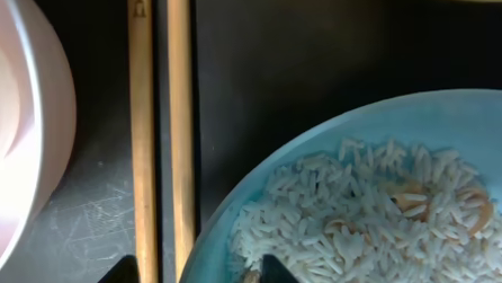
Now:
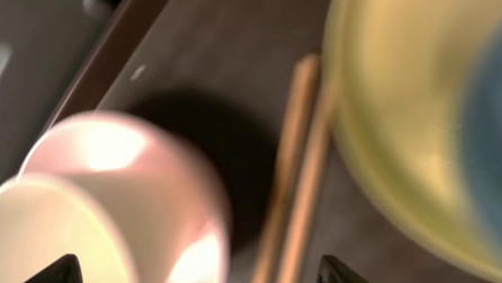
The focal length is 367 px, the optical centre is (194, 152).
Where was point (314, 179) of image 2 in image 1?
out of view
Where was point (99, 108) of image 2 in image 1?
out of view
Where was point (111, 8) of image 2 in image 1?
out of view
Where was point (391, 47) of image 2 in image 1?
out of view
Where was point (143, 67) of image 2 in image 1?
out of view
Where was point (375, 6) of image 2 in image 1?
out of view
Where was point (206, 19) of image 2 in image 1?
out of view
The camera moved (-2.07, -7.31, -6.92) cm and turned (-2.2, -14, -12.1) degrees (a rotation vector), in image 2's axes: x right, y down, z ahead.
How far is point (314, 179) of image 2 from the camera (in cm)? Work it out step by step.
Same point in image 1: out of view, so can't triangulate
Depth ~ 18.0 cm
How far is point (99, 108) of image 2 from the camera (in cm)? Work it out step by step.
Same point in image 1: out of view, so can't triangulate
Depth ~ 22.3 cm
